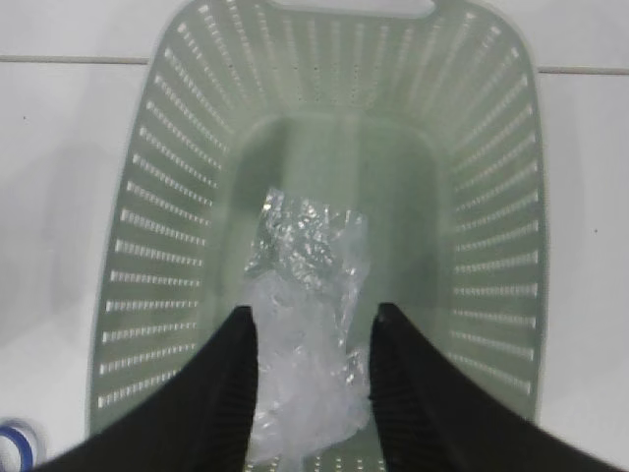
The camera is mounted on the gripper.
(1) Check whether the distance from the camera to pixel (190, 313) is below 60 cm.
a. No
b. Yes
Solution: b
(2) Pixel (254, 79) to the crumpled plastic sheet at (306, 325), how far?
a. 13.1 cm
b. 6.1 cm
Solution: a
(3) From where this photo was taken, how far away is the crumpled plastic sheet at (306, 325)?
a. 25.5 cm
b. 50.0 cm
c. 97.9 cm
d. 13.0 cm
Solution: a
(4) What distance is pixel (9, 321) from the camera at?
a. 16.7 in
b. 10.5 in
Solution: b
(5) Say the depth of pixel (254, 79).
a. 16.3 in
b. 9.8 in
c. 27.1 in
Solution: b
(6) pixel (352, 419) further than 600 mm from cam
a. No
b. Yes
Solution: a
